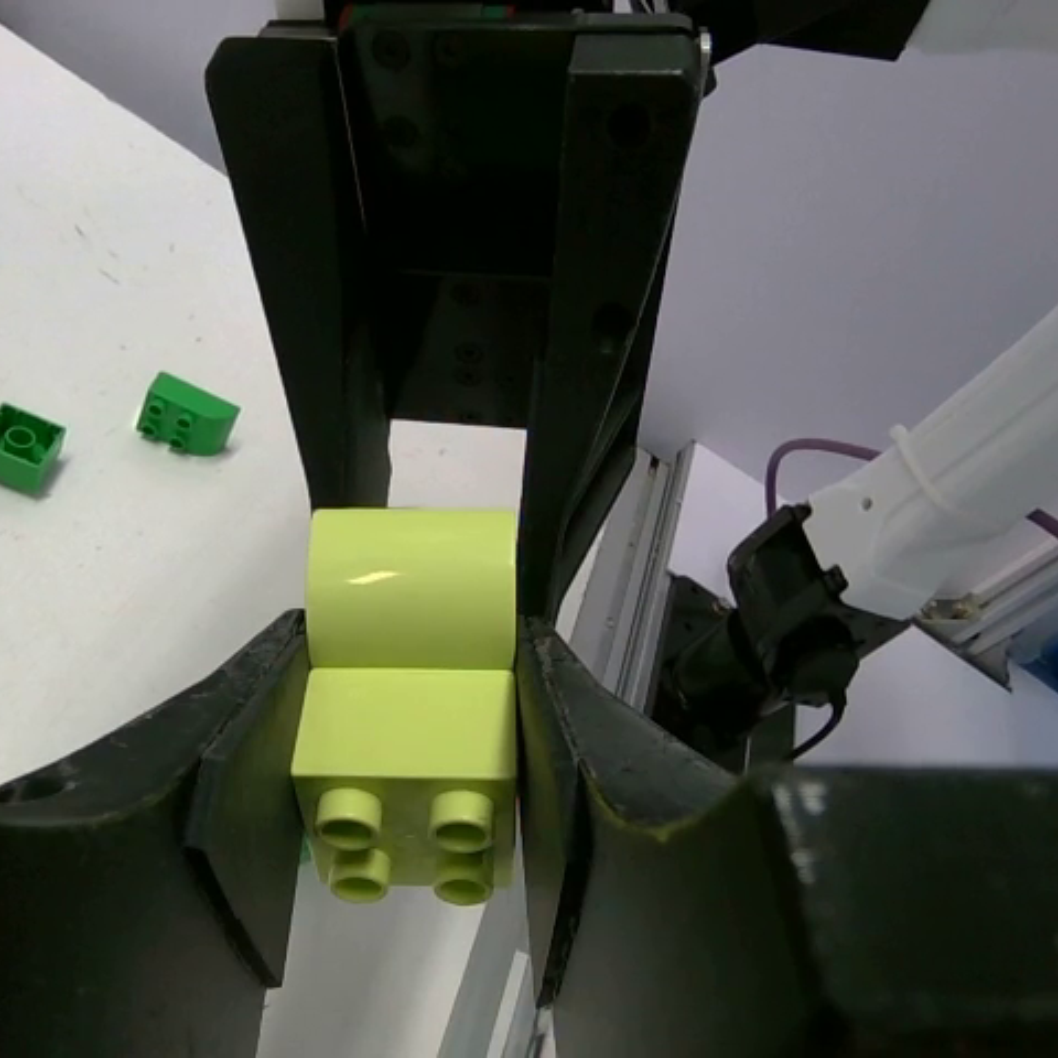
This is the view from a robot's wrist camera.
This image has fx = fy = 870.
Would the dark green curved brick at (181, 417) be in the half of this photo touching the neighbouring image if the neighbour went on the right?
no

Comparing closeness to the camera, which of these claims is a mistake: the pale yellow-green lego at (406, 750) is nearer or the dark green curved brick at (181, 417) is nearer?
the dark green curved brick is nearer

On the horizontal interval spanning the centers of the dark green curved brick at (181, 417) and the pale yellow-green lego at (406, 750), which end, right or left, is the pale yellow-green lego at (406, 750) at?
right

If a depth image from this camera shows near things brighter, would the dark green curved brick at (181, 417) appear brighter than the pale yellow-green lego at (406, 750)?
no

